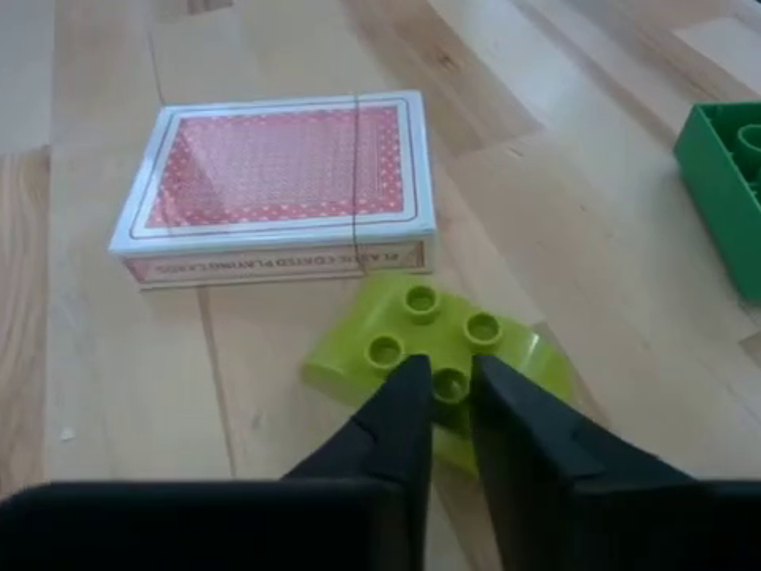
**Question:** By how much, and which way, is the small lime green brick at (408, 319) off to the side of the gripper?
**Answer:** left by 0.4 inches

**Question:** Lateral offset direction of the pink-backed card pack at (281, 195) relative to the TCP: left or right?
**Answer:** left

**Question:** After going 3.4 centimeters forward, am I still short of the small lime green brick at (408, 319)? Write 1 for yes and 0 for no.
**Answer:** 0

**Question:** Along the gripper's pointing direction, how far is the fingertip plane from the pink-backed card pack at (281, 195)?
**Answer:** 2.2 inches

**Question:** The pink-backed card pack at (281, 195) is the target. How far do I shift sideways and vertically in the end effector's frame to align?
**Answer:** left by 1.9 inches, then up by 1.2 inches

